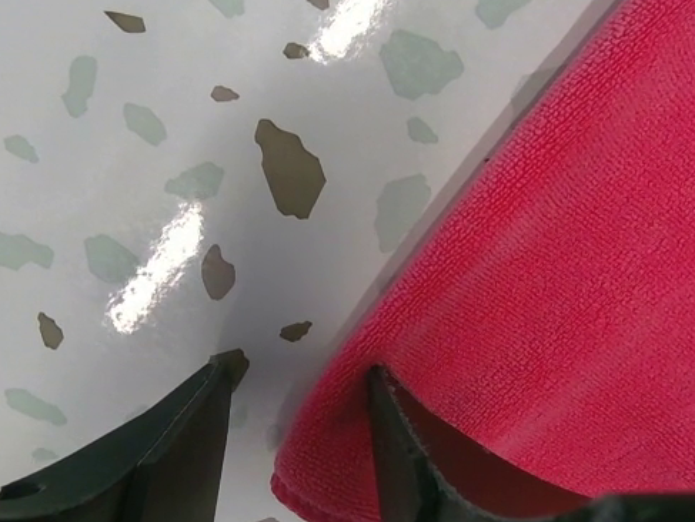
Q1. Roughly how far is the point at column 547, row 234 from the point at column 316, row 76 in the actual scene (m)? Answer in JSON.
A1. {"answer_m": 0.068}

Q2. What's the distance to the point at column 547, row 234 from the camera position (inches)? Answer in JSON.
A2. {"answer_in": 5.5}

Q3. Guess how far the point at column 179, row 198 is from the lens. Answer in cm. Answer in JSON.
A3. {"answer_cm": 13.7}

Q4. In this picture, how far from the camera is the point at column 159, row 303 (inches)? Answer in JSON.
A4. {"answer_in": 5.7}

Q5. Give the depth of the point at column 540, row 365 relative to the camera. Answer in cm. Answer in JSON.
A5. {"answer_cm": 14.9}

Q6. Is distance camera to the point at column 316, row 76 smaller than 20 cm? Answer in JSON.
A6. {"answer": true}

